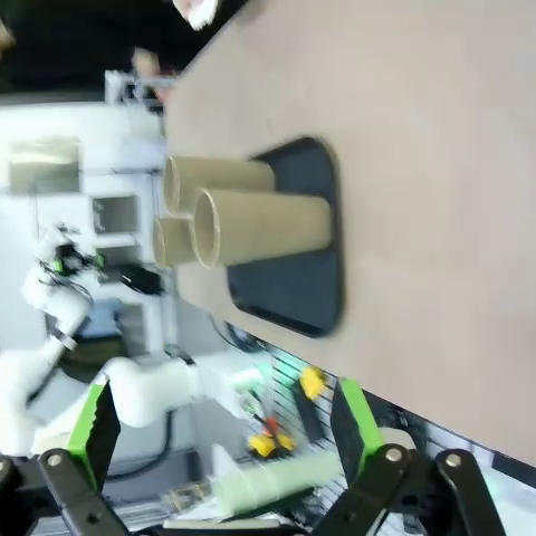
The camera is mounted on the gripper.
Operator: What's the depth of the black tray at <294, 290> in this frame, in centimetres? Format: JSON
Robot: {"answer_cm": 58.4}
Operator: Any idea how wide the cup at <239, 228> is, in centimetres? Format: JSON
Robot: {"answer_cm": 7.4}
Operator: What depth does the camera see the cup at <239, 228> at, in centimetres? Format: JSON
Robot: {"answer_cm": 41.7}
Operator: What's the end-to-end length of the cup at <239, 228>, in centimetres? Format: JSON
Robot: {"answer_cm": 17.0}
